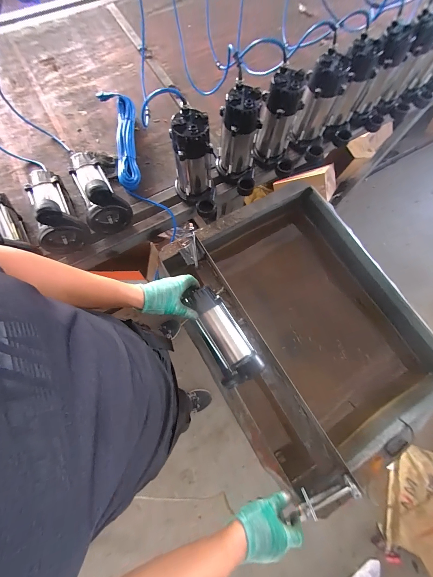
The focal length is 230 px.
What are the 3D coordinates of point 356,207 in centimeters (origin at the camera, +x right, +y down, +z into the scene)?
(96.7, -56.4, 161.3)

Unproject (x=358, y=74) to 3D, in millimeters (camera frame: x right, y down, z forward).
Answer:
(395, -597, 649)

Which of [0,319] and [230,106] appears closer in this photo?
[0,319]

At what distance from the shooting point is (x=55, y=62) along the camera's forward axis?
33.23 inches

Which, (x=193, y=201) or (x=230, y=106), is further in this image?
(x=193, y=201)

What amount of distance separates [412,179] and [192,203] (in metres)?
1.75

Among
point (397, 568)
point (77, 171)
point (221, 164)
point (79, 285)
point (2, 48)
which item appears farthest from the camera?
point (397, 568)

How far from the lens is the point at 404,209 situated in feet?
5.33

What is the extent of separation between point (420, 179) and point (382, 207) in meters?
0.30

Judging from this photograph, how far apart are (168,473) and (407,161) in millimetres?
2388

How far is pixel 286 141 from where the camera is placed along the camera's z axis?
0.74 meters

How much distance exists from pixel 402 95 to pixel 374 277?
26.37 inches

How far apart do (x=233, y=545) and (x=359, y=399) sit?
611mm

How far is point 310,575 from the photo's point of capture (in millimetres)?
1092

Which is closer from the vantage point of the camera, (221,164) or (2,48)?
(221,164)

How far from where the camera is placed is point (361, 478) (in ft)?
1.78

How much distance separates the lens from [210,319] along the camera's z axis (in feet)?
1.78

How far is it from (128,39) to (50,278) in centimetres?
102.0

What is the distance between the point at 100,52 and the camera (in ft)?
2.82

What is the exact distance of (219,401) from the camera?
1.32 meters

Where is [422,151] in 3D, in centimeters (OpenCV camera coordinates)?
(138.9, -92.8, 157.2)

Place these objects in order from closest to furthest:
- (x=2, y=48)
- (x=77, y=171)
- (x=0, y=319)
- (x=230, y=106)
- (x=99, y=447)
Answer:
(x=0, y=319) < (x=99, y=447) < (x=230, y=106) < (x=77, y=171) < (x=2, y=48)

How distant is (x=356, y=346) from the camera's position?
0.79 m
